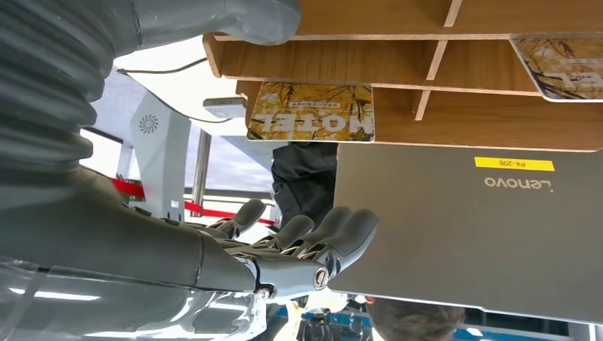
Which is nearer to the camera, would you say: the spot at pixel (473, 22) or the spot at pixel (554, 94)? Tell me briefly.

the spot at pixel (554, 94)

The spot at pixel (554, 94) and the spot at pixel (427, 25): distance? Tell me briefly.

Just about 56 millimetres.

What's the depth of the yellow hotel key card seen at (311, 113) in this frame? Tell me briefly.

143 millimetres or so.

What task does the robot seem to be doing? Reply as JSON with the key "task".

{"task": "handling hotel cards at a wooden rack"}

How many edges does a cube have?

Twelve edges

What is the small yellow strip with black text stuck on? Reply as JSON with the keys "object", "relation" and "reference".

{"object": "yellow strip", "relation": "on", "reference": "grey Lenovo device"}

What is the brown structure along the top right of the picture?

A wooden rack or shelf

